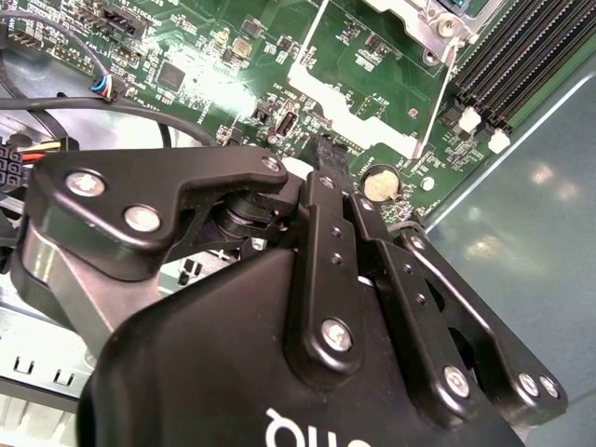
depth at the spot at pixel (399, 96)	18.6 cm
depth at the spot at pixel (20, 275)	7.9 cm
the spot at pixel (62, 184) range from camera	6.8 cm
the spot at pixel (346, 291) range from camera	8.1 cm
